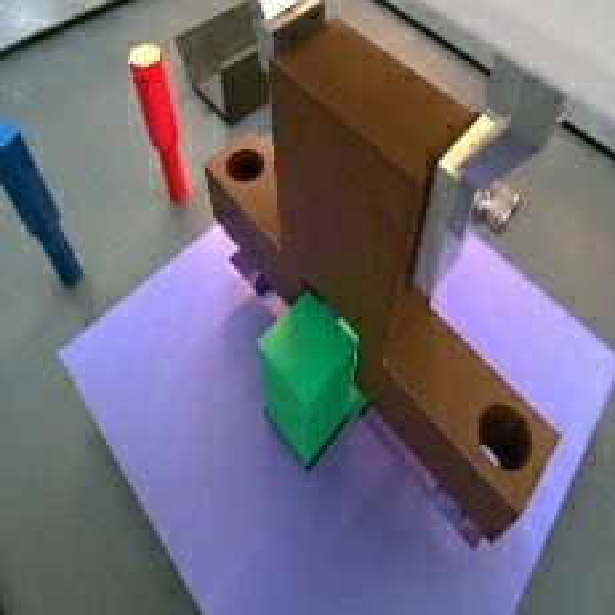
Looking at a transparency of this image from its reverse side, is the blue peg at (38,201) to the right or left? right
If the lens is focused on the green block at (310,374), should I tell the photographer to turn the focus farther or nearer to sharpen the blue peg at (38,201)? farther
Between saying the blue peg at (38,201) is on the photo's right and saying it is on the photo's left, which is accurate, the second or the first? the second
Suppose a depth sensor's output is colored so far things are bright and near things are dark. Which of the blue peg at (38,201) or the green block at (310,374) shows up brighter? the blue peg
Were this image turned on its side counterclockwise, would the green block at (310,374) be shown below or above the red peg at (158,115)? above
Which piece, right or left, would the green block at (310,374) land in if the picture were sliced top to bottom at a point between the green block at (310,374) and the red peg at (158,115)? right
